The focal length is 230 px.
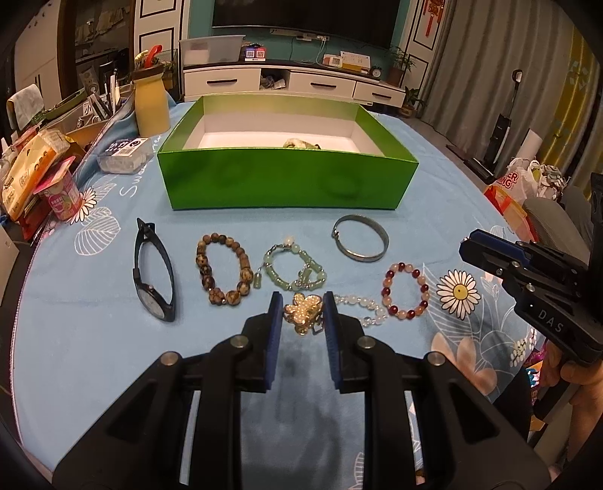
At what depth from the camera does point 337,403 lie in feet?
0.436

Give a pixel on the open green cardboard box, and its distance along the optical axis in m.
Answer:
(286,184), 0.230 m

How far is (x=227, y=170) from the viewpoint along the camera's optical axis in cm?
20.4

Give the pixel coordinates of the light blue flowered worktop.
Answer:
[94,339]

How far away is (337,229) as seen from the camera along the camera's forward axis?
0.243m

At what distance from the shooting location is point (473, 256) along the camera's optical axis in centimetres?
13.9

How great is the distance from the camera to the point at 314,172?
222 millimetres

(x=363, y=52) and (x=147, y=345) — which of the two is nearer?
(x=147, y=345)

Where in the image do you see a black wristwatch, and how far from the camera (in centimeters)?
(155, 271), 17.8 centimeters

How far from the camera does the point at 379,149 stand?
0.307 m

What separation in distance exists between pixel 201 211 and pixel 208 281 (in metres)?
0.092

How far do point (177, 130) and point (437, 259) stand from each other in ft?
1.101

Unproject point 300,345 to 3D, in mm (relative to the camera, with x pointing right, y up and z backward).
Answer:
(-1, -79, -160)

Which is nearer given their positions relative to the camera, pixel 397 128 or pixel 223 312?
pixel 223 312

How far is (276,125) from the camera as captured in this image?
1.203 feet

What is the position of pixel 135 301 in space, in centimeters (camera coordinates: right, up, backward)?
(-14.1, -5.3, -15.5)

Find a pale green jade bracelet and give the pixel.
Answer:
[293, 267]

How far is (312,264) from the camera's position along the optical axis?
20.7 cm

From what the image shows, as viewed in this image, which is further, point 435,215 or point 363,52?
point 363,52

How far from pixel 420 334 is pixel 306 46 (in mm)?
2286

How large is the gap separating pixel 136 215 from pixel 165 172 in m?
0.071

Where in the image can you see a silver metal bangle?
(360, 237)

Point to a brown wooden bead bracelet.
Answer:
(221, 267)
